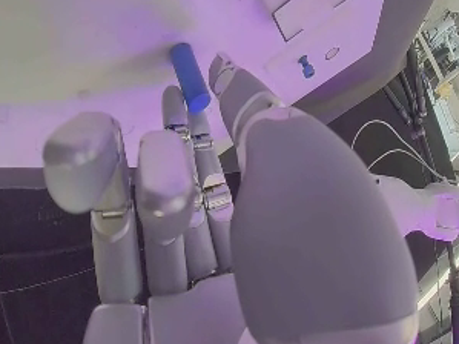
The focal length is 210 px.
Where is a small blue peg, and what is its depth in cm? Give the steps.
Pixel: (189, 77)
Edge pixels: (176, 43), (202, 111)
Size in pixels = √((202 − 176)² + (111 − 43)²) = 73 px
Physical size ≈ 4.5 cm
Distance = focal length × physical size / size in pixels = 210 × 4.5 / 73 = 12.9 cm
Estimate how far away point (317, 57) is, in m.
0.250
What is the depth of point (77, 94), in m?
0.118
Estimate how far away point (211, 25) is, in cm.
14.3
